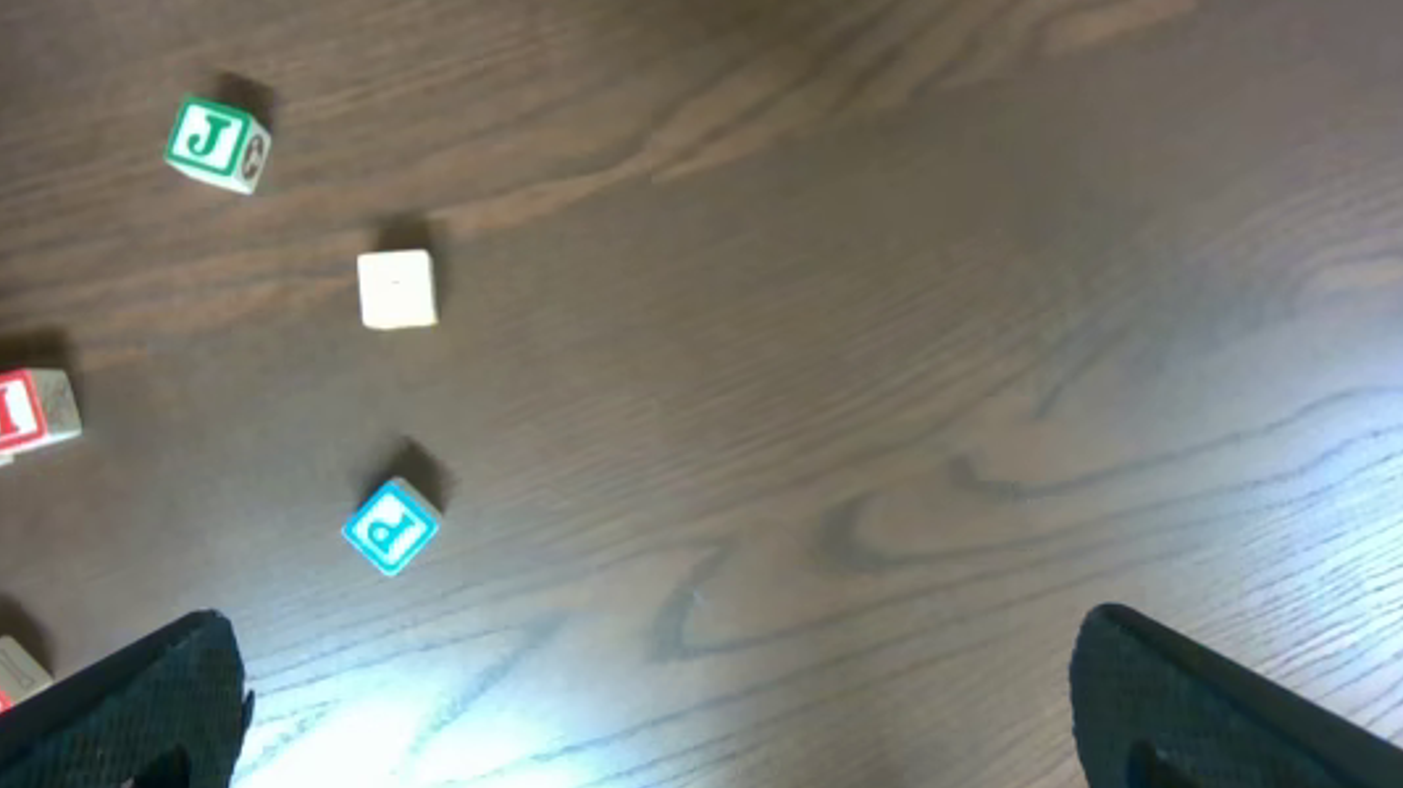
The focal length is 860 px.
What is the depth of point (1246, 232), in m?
0.470
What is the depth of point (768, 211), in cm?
42.9
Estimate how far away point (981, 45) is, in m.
0.451
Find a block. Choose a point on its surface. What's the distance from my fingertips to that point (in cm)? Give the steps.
Where the fingertips would meet: pixel (641, 674), depth ≈ 9.5 cm
Block: pixel (216, 143), depth ≈ 36.3 cm
Ahead = object depth - fingertip depth = 36.3 - 9.5 = 26.8 cm
Right of the fingertips ≈ -18.2 cm
Down from the fingertips ≈ -12.8 cm
Distance = √(ahead² + right² + down²) = √(26.8² + (-18.2)² + (-12.8)²) = 34.8 cm
